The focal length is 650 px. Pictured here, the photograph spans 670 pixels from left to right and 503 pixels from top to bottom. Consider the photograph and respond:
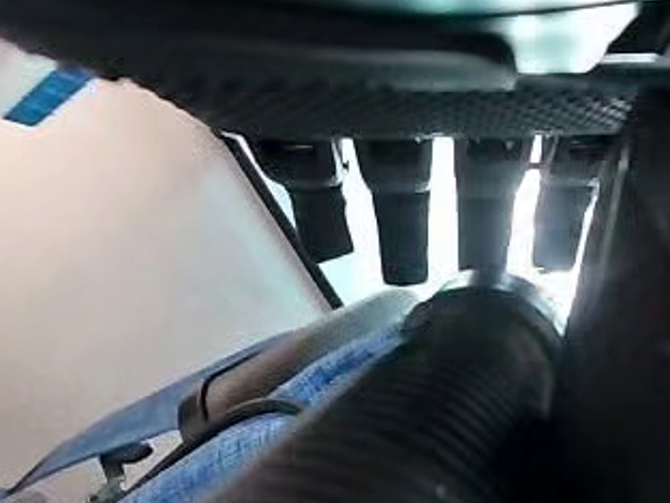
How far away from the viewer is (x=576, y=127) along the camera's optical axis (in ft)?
0.261

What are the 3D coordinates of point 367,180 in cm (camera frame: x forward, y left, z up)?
(12.9, -0.6, 1.3)

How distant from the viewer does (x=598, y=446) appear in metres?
0.058

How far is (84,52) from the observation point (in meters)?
0.069

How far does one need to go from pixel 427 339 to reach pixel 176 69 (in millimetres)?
45

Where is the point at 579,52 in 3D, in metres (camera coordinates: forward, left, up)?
(0.061, -0.023, 0.019)

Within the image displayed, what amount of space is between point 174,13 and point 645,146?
0.138 feet

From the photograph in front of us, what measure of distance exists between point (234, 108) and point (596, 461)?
0.184ft

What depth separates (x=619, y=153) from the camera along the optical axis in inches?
2.32

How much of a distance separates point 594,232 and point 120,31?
0.047 metres

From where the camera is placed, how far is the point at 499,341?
0.089 meters

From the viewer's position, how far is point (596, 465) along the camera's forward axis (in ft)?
0.191

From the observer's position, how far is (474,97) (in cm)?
7.3

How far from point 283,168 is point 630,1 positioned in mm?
77

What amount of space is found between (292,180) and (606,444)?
0.277 ft

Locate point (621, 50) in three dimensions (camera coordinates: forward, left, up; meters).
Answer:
(0.061, -0.027, 0.019)

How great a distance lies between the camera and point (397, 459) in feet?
0.216

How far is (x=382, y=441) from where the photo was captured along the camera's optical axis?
2.68 inches
